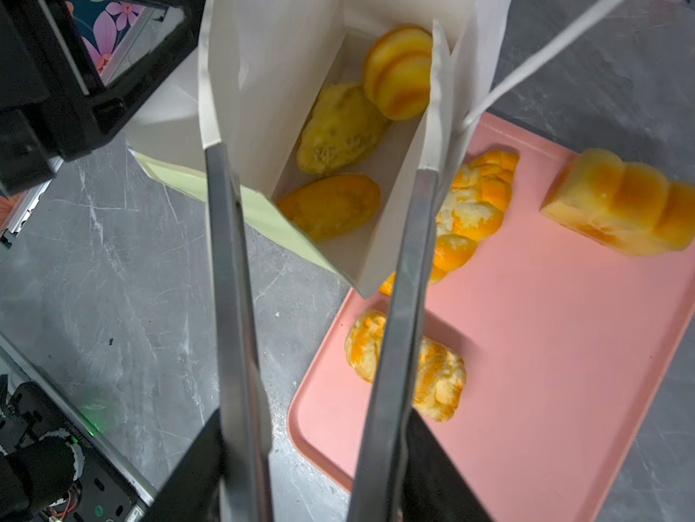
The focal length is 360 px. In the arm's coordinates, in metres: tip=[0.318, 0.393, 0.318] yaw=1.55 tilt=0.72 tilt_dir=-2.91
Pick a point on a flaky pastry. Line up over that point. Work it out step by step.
Flaky pastry: pixel (437, 382)
Going straight down, the gripper lands at: (309, 426)
Offset right in the image ~ 0.059 m
Offset up in the image ~ -0.032 m (as if seen from straight overhead; perspective puts the point's pixel above the landing spot)
Image right, in the arm's axes = (cos(yaw), sin(yaw)) = (cos(1.55), sin(1.55)) = (0.021, 1.000)
Image up, in the arm's axes = (-sin(yaw), cos(yaw)) = (-1.000, 0.021)
Move = offset right * image right + offset up * image up = 0.059 * (0.021, 1.000) + (-0.032) * (-1.000, 0.021) = (0.033, 0.058) m
Goal = tip + move = (0.318, 0.393) + (0.033, 0.058) = (0.351, 0.451) m
Length of the move = sqrt(0.033**2 + 0.058**2) = 0.067 m
Lined up already (within 0.02 m)? 0.067 >= 0.02, so no
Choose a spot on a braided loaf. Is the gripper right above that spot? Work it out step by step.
Braided loaf: pixel (473, 209)
Going straight down, the gripper lands at: (309, 426)
Offset right in the image ~ 0.104 m
Offset up in the image ~ 0.112 m
Image right, in the arm's axes = (cos(yaw), sin(yaw)) = (cos(1.55), sin(1.55)) = (0.021, 1.000)
Image up, in the arm's axes = (-sin(yaw), cos(yaw)) = (-1.000, 0.021)
Move = offset right * image right + offset up * image up = 0.104 * (0.021, 1.000) + 0.112 * (-1.000, 0.021) = (-0.110, 0.106) m
Goal = tip + move = (0.318, 0.393) + (-0.110, 0.106) = (0.208, 0.499) m
Length of the move = sqrt((-0.110)**2 + 0.106**2) = 0.153 m
Lined up (within 0.02 m)? 0.153 >= 0.02, so no
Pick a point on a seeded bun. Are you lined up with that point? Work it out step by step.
Seeded bun: pixel (343, 136)
Going straight down, the gripper lands at: (309, 426)
Offset right in the image ~ -0.015 m (as if seen from straight overhead; perspective puts the point's pixel right of the landing spot)
Offset up in the image ~ 0.185 m
Image right, in the arm's axes = (cos(yaw), sin(yaw)) = (cos(1.55), sin(1.55)) = (0.021, 1.000)
Image up, in the arm's axes = (-sin(yaw), cos(yaw)) = (-1.000, 0.021)
Move = offset right * image right + offset up * image up = -0.015 * (0.021, 1.000) + 0.185 * (-1.000, 0.021) = (-0.185, -0.011) m
Goal = tip + move = (0.318, 0.393) + (-0.185, -0.011) = (0.133, 0.382) m
Length of the move = sqrt((-0.185)**2 + (-0.011)**2) = 0.185 m
Lined up (within 0.02 m)? 0.185 >= 0.02, so no
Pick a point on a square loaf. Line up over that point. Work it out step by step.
Square loaf: pixel (628, 212)
Going straight down, the gripper lands at: (309, 426)
Offset right in the image ~ 0.210 m
Offset up in the image ~ 0.095 m
Image right, in the arm's axes = (cos(yaw), sin(yaw)) = (cos(1.55), sin(1.55)) = (0.021, 1.000)
Image up, in the arm's axes = (-sin(yaw), cos(yaw)) = (-1.000, 0.021)
Move = offset right * image right + offset up * image up = 0.210 * (0.021, 1.000) + 0.095 * (-1.000, 0.021) = (-0.091, 0.212) m
Goal = tip + move = (0.318, 0.393) + (-0.091, 0.212) = (0.227, 0.605) m
Length of the move = sqrt((-0.091)**2 + 0.212**2) = 0.231 m
Lined up already (within 0.02 m)? 0.231 >= 0.02, so no
